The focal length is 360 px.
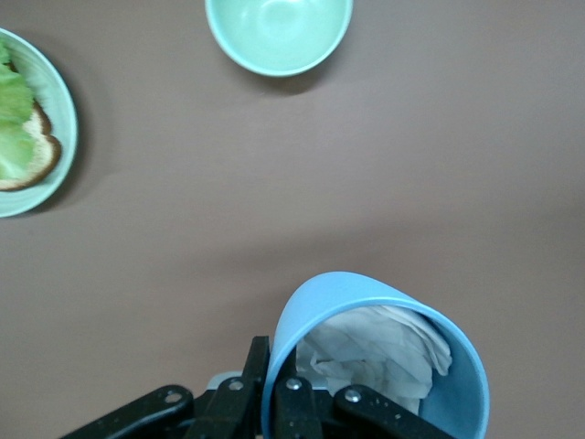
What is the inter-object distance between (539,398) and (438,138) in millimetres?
345

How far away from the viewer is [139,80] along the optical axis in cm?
38.7

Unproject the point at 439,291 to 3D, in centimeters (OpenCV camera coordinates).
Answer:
(17.0, 8.0, 41.8)

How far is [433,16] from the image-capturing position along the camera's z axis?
378 millimetres

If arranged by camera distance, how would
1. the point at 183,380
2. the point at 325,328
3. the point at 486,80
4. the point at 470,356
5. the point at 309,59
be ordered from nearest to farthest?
the point at 470,356, the point at 325,328, the point at 309,59, the point at 486,80, the point at 183,380

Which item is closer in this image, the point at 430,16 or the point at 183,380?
the point at 430,16

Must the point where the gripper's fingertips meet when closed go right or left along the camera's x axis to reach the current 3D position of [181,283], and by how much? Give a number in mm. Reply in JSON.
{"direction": "left", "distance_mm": 124}

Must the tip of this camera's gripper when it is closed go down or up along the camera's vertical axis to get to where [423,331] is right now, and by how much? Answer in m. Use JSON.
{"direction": "up", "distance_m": 0.018}

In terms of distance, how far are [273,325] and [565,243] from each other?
1.167ft

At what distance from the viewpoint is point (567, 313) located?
42.2cm

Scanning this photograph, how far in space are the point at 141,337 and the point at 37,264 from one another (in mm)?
149

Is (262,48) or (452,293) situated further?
(452,293)

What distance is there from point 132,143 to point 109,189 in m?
0.060

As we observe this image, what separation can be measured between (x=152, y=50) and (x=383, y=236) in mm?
329

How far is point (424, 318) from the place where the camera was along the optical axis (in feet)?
0.482

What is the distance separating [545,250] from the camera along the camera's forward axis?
1.351ft

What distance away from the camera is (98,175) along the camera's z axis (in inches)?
15.78

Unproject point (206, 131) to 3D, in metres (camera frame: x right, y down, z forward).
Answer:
(-0.100, -0.103, 0.395)

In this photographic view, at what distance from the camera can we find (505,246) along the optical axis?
0.411 meters

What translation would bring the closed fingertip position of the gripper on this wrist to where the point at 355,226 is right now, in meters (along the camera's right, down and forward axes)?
(0.079, -0.059, 0.244)

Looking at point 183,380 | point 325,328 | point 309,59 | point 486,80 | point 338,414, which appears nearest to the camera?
point 338,414

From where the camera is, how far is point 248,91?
38.9 centimetres

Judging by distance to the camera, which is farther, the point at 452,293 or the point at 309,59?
the point at 452,293

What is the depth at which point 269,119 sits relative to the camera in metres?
0.393

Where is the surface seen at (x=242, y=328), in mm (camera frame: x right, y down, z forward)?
(-63, 126, 425)

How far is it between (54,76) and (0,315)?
0.951 feet

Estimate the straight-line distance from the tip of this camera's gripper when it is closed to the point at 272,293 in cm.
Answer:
25.6
